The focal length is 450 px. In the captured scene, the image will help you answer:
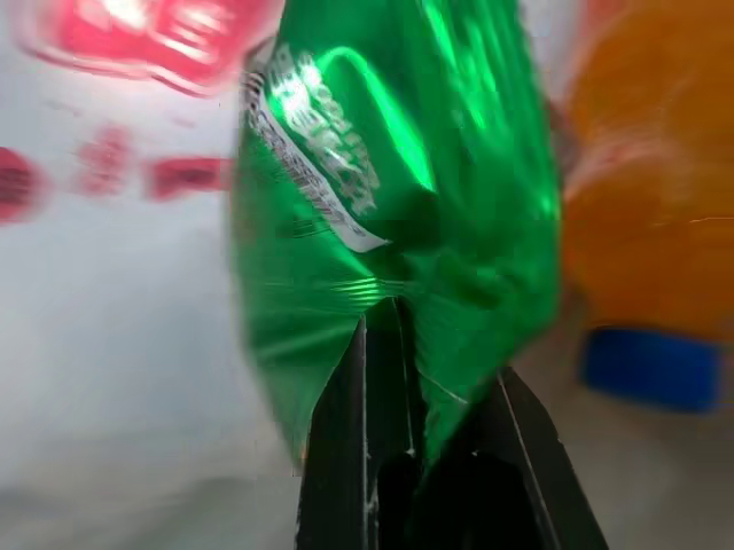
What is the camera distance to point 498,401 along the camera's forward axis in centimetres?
6.6

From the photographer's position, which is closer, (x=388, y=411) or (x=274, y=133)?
(x=388, y=411)

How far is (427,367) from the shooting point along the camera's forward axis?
0.228 feet

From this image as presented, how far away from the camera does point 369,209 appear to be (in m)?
0.092

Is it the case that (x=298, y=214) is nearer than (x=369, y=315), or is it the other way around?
(x=369, y=315)

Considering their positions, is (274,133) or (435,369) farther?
(274,133)

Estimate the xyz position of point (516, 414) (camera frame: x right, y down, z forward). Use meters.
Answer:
(0.022, 0.020, 0.064)

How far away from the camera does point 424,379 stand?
69 millimetres

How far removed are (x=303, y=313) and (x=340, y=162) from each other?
4.3cm

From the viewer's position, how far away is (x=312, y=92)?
0.299ft

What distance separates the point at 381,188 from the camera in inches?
3.47

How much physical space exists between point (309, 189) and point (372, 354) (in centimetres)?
4.8

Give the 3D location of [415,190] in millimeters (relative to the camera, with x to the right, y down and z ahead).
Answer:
(10, -15, 83)

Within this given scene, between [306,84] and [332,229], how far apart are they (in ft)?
0.102

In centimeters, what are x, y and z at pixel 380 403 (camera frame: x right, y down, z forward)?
(0.2, 1.8, 6.1)

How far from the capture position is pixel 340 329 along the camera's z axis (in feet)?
0.355

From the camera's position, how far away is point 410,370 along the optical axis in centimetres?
6.7

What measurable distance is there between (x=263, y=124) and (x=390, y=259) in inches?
1.71

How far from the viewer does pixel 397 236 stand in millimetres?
89
